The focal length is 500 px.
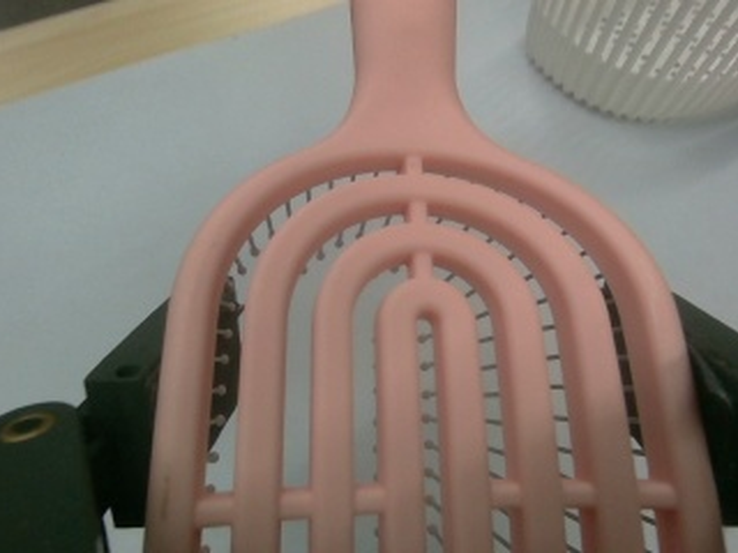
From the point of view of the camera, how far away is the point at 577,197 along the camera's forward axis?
0.073 meters

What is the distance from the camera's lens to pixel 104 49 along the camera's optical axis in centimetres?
31.0

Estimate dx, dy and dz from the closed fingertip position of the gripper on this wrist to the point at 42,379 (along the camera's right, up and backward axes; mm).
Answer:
(-141, -34, -86)

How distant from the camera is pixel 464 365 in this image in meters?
0.061

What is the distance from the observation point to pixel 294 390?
198mm

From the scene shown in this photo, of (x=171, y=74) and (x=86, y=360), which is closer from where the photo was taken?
(x=86, y=360)

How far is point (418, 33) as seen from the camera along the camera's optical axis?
0.085m

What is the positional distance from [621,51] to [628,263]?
0.205m

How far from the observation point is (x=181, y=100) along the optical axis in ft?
0.872

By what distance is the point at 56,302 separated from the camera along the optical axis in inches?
8.43

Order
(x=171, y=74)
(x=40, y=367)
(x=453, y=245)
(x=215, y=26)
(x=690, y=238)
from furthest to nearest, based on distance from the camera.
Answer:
(x=215, y=26) > (x=171, y=74) > (x=690, y=238) > (x=40, y=367) > (x=453, y=245)

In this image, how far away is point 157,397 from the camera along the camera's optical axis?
0.069m

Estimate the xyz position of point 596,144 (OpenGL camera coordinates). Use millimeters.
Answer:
(116, 68, -254)

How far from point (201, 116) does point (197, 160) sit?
2.9 centimetres

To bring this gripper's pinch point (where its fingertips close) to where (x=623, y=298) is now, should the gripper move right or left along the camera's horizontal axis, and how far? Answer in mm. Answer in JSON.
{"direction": "right", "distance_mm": 25}

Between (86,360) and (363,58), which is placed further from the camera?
(86,360)

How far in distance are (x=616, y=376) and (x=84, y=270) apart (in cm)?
22.4

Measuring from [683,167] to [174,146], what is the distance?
0.839ft

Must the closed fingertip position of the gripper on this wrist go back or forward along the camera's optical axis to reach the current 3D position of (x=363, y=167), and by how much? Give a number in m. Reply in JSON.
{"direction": "back", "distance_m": 0.033}

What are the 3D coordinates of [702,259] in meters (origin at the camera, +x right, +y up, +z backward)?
(0.151, 0.008, -0.225)

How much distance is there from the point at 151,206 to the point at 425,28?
18.9 centimetres

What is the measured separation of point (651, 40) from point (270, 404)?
9.35 inches

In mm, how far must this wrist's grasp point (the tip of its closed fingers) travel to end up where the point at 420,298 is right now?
48

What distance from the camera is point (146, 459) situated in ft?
0.226

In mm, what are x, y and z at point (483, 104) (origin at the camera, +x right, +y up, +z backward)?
(61, 91, -266)

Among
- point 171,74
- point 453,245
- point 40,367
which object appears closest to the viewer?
point 453,245
